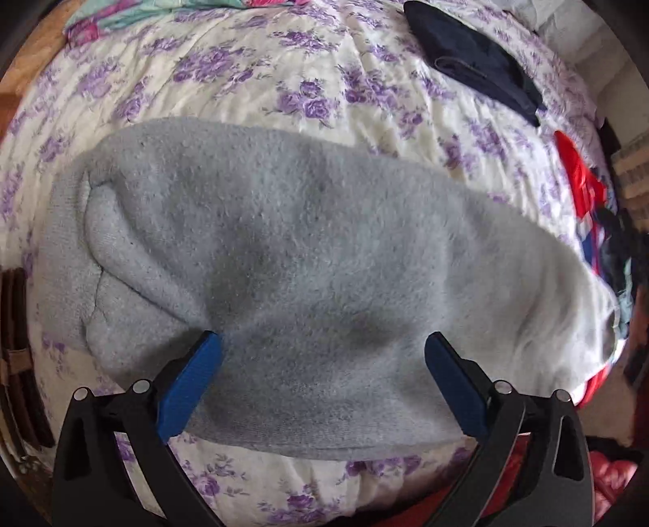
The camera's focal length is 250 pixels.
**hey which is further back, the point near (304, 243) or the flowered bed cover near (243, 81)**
The flowered bed cover is further away.

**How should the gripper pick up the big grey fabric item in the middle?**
Pinch a raised fold and lift gently

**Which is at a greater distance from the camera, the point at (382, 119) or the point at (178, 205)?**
The point at (382, 119) is the farther one.

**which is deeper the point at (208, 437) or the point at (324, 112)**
The point at (324, 112), by depth.

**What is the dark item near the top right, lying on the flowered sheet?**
a folded piece of dark cloth

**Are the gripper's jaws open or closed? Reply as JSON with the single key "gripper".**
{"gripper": "open"}

